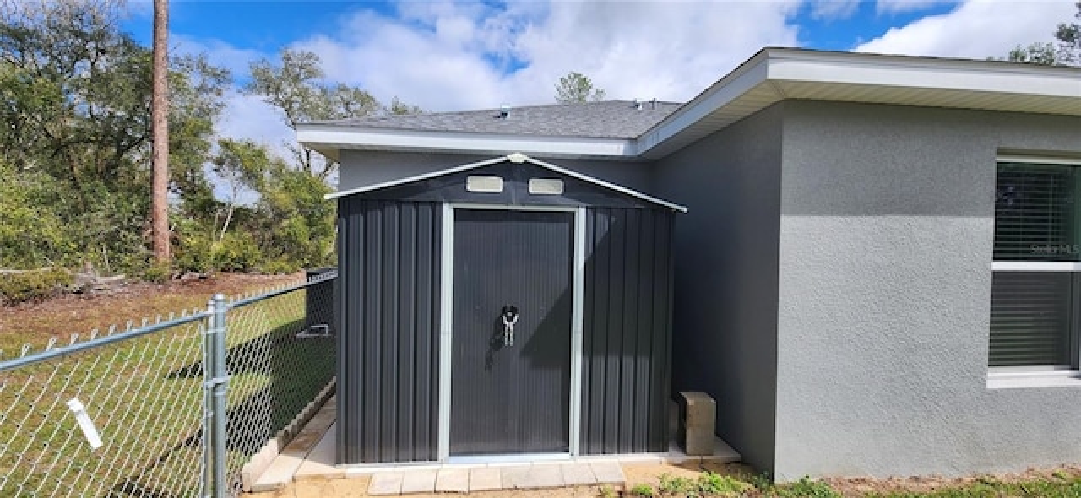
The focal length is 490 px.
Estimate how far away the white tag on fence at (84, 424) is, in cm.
174.5
